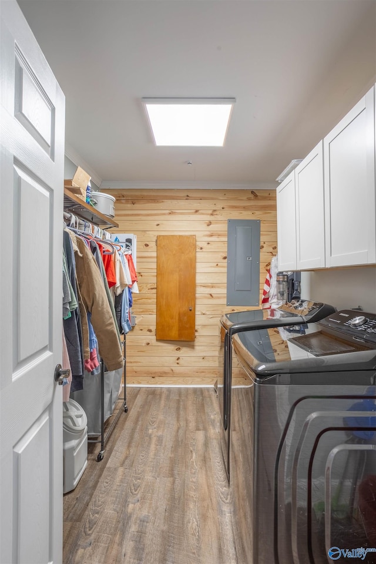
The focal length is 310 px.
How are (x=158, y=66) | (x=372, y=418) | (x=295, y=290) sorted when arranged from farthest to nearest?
1. (x=295, y=290)
2. (x=158, y=66)
3. (x=372, y=418)

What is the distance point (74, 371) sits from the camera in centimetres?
159

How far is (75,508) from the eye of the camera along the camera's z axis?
172 centimetres

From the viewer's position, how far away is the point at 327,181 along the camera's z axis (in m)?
1.57

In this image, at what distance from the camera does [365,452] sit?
101 centimetres

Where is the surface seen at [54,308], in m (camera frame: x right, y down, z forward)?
(-0.49, 0.10, 1.13)

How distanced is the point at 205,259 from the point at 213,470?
7.21ft

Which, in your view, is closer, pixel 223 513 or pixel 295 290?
pixel 223 513

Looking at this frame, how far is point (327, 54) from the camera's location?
1552mm

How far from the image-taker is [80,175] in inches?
79.4

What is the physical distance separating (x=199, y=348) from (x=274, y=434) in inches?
103

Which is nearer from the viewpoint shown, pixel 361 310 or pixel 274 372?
pixel 274 372

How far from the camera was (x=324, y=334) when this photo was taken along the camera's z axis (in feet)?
4.96

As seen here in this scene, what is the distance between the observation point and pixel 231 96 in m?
1.90

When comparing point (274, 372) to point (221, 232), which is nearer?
point (274, 372)

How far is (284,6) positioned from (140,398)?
3.24 m

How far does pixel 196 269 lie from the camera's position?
3.64m

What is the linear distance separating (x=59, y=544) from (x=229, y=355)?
1.09m

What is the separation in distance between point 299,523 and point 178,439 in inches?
61.0

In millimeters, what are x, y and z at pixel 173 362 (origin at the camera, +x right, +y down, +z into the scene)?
(-177, 946, 3645)

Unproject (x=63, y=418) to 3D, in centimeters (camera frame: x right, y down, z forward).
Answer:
(-78, 85, 194)

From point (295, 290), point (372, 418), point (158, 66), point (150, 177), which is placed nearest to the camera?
point (372, 418)

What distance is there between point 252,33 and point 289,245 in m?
1.24
